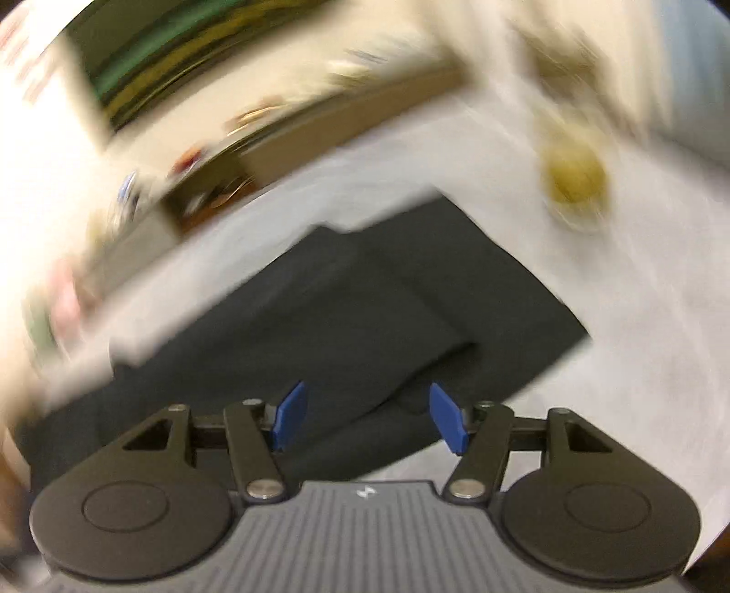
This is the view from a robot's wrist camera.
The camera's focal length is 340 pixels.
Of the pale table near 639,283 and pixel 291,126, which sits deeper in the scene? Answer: Pixel 291,126 lies farther out.
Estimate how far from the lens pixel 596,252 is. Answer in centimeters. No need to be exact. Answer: Roughly 25 centimeters from the viewpoint.
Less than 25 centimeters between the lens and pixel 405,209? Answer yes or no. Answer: no
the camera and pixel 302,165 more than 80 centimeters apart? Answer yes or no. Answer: yes
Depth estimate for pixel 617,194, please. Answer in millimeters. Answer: The camera is 279 millimeters from pixel 617,194.
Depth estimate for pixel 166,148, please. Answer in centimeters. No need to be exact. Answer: It's 151 centimeters away.
